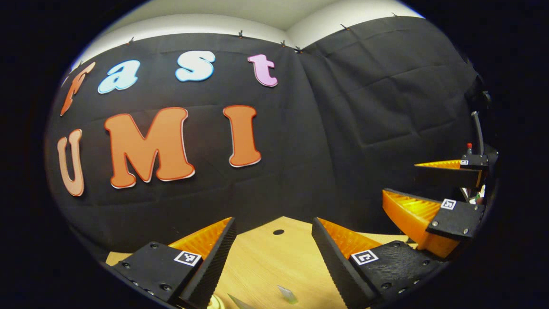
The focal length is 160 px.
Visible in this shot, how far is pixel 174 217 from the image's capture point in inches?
20.60

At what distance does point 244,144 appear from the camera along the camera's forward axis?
77.7 centimetres

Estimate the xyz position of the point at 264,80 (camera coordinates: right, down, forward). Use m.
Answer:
(-0.070, -0.566, 0.919)

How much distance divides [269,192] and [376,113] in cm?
87.4

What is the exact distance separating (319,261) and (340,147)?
33.95 inches

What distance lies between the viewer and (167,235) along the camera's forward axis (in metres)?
0.479

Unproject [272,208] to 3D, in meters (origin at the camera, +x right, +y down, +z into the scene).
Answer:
(-0.011, 0.354, 0.825)

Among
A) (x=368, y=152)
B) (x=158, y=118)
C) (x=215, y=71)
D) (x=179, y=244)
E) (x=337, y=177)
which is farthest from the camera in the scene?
(x=337, y=177)

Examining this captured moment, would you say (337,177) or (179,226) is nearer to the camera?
(179,226)

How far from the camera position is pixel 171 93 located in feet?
1.848

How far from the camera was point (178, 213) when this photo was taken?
53.7 cm

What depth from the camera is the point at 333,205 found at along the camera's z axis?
109.0cm

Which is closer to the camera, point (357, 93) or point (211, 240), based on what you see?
point (211, 240)

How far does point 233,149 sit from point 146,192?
48.1 centimetres

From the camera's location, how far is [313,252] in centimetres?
46.9

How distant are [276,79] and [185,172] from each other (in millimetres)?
908

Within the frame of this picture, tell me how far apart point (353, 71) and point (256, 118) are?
0.823 metres

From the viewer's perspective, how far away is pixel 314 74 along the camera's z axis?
3.653 feet

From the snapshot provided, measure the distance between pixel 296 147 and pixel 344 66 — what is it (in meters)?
0.822

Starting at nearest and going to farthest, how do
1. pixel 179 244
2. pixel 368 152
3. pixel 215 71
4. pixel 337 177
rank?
pixel 179 244 → pixel 215 71 → pixel 368 152 → pixel 337 177

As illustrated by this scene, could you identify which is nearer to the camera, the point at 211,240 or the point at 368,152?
the point at 211,240

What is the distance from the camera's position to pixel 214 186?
2.130ft

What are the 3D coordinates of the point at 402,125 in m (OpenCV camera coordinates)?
(0.809, -0.207, 0.699)
